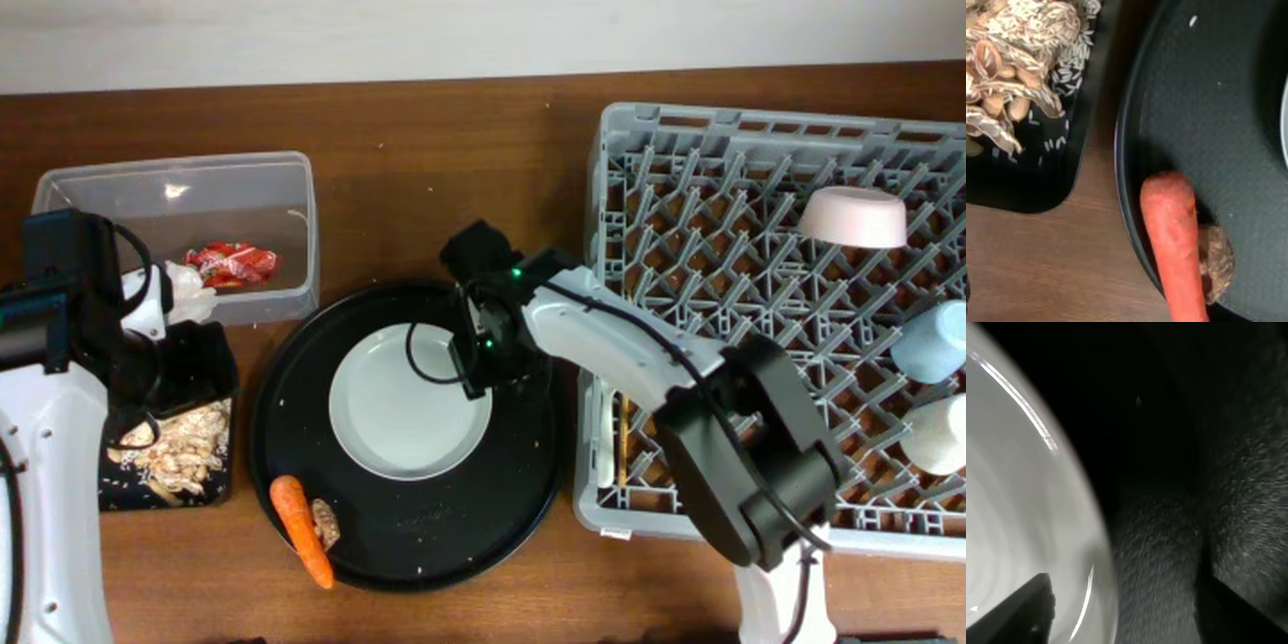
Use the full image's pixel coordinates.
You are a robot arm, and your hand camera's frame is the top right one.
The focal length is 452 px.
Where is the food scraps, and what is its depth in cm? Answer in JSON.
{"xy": [970, 11], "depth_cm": 23.6}
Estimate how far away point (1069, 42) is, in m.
0.259
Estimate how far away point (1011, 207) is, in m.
0.248
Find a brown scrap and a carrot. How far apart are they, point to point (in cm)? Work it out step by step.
Brown scrap: pixel (1219, 263), depth ≈ 28.2 cm
Carrot: pixel (1176, 261), depth ≈ 26.9 cm
Difference across the image ≈ 2.8 cm
Depth difference = 28.2 - 26.9 = 1.3 cm
Distance = √(difference across the image² + depth difference²) = √(2.8² + 1.3²) = 3.1 cm
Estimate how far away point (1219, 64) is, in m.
0.275
